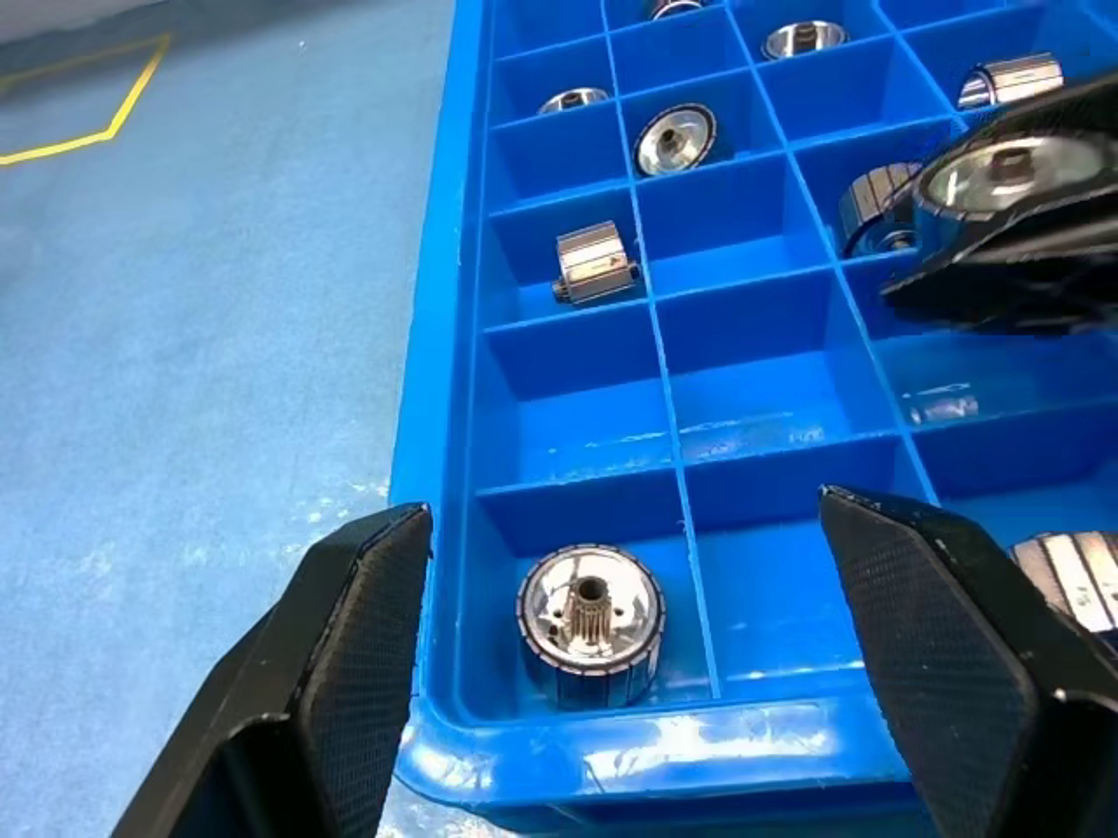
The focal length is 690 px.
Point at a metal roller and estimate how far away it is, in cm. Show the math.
Position in the image: (587, 603)
Edge pixels: (519, 626), (662, 626)
Size in the image = 662 − 519 = 143 px
Actual size ≈ 3.3 cm
Depth = focal length × actual size ÷ size in the image = 690 × 3.3 ÷ 143 = 15.9 cm
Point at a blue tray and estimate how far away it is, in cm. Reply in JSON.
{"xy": [752, 388], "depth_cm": 21.8}
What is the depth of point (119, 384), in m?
0.31
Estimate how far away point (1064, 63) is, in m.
0.21
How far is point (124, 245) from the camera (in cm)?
37.6
